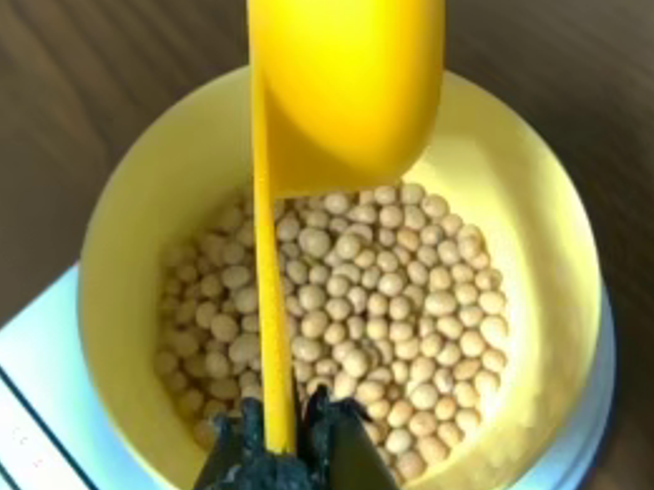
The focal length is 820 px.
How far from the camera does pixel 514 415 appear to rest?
20.0 centimetres

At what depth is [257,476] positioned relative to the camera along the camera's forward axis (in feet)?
0.269

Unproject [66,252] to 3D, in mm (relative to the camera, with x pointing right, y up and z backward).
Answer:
(-92, -3, -284)

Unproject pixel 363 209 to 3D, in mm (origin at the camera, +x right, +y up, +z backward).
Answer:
(10, 10, -227)

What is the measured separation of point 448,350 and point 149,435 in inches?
3.13

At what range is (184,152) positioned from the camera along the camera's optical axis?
21.5 centimetres

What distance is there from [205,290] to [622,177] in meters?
0.151

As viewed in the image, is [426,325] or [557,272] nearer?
[557,272]

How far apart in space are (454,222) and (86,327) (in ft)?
0.338

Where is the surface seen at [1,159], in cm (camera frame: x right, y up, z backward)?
(-12.4, 3.2, -30.0)

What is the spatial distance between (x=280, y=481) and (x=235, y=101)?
14.6cm

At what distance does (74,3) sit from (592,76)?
206 millimetres

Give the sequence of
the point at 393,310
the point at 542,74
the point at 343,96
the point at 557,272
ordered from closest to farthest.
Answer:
the point at 343,96, the point at 557,272, the point at 393,310, the point at 542,74

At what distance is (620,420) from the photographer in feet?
0.828

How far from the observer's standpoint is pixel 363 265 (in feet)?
0.723

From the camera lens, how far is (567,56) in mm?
302

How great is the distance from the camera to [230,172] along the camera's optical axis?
0.755 ft

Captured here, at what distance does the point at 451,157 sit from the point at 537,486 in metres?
0.086

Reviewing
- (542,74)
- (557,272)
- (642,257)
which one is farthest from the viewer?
(542,74)

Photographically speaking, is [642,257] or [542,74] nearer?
[642,257]

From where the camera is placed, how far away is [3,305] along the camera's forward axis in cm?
27.7

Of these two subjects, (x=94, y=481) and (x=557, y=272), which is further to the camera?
(x=94, y=481)

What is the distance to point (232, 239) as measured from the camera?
0.735 ft
